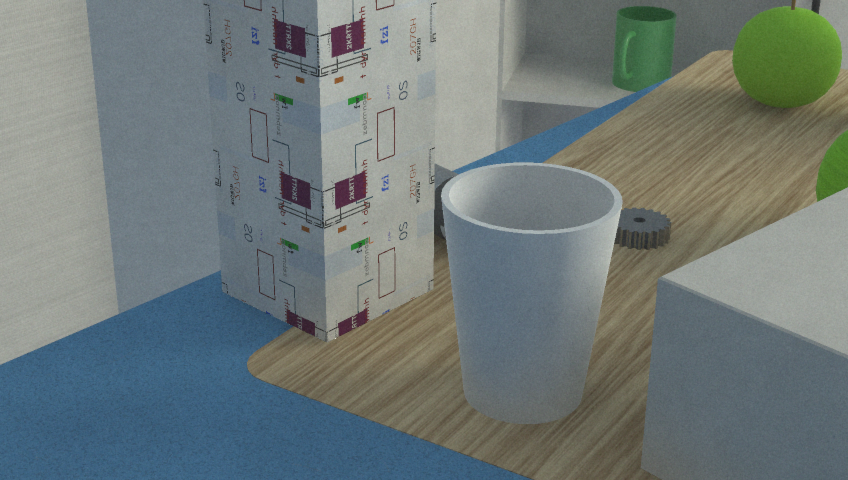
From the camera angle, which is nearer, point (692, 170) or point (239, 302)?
point (239, 302)

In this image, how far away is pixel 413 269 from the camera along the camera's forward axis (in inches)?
23.85

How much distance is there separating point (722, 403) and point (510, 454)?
8.8 cm

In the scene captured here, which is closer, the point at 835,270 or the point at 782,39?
the point at 835,270

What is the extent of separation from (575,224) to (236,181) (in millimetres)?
154

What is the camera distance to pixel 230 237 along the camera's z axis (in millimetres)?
599

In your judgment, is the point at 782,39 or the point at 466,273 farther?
the point at 782,39

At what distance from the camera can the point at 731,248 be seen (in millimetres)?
478

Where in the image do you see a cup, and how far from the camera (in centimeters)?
(528, 283), 48.4 centimeters

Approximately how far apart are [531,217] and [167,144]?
2.81 meters

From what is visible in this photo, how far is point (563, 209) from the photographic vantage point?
533 millimetres

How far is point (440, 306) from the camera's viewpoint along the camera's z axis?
607 millimetres

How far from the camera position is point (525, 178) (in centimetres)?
53.4

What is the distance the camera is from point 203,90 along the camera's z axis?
3631 mm

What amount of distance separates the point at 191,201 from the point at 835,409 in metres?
2.61

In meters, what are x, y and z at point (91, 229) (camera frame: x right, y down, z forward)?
(-0.475, -0.015, 1.885)

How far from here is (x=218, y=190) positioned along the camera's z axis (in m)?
0.59

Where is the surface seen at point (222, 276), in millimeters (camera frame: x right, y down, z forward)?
(-94, 17, 614)
